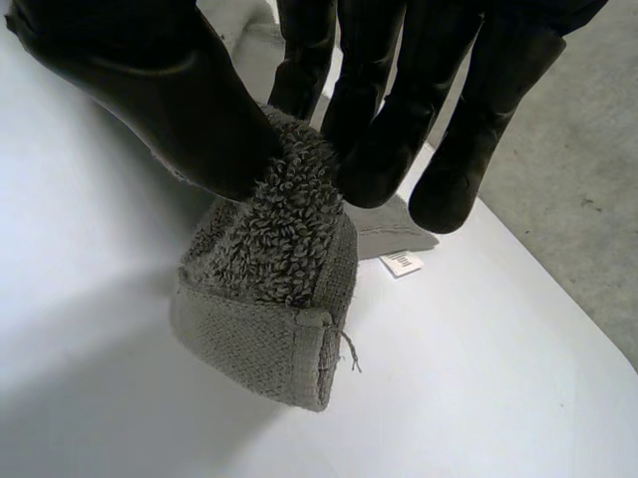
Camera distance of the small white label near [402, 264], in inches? 13.7 in
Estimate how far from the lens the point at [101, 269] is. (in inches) 6.9 in
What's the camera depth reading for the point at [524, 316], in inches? 17.5 in
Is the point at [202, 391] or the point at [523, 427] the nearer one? The point at [202, 391]
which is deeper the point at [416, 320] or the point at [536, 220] The point at [536, 220]
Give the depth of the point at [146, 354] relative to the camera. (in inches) 6.5 in
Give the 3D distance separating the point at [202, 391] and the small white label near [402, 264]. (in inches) 8.7 in
